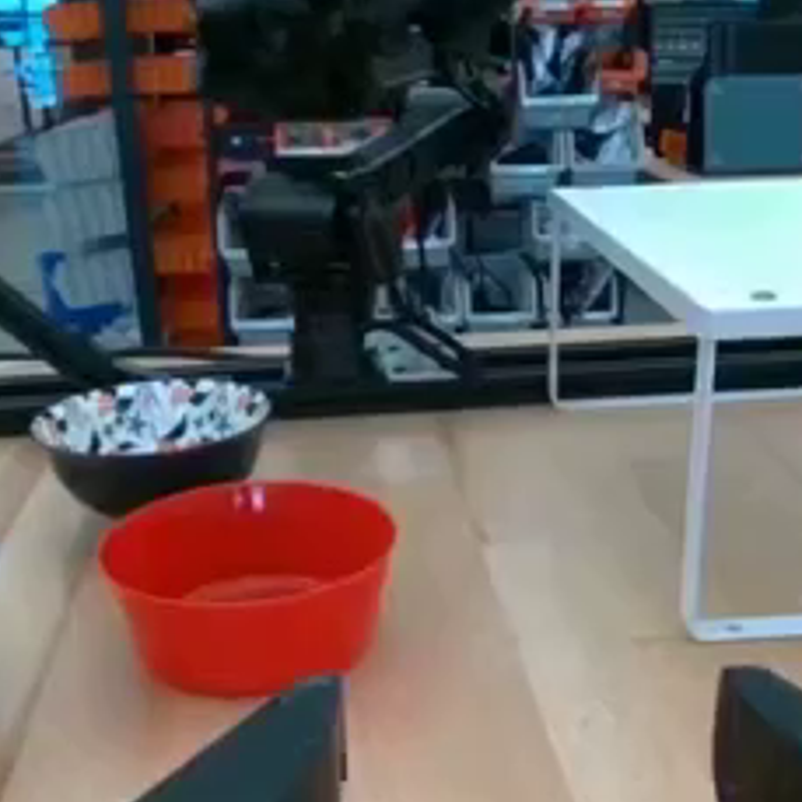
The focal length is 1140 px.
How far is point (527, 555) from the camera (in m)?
0.540
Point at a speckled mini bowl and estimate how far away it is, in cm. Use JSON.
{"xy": [120, 422], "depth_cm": 60.8}
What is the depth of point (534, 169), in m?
2.266
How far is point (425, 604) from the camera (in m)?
0.498
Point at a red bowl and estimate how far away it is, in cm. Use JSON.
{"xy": [246, 565], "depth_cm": 51.5}
